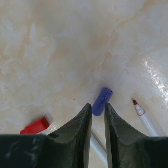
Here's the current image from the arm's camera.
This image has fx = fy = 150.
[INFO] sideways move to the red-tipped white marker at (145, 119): 5.0 centimetres to the right
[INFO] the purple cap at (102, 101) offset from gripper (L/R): 0.4 centimetres to the right
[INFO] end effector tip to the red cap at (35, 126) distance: 8.1 centimetres
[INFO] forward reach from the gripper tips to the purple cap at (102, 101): 1.1 centimetres
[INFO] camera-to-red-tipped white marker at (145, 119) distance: 16.0 centimetres
